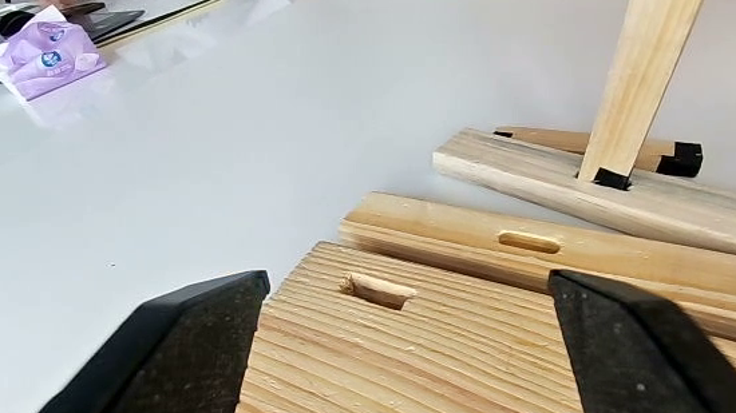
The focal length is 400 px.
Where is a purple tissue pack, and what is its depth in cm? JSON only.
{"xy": [51, 52], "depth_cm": 54.3}
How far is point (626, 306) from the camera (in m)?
0.068
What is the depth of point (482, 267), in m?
0.203
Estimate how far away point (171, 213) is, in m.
0.308
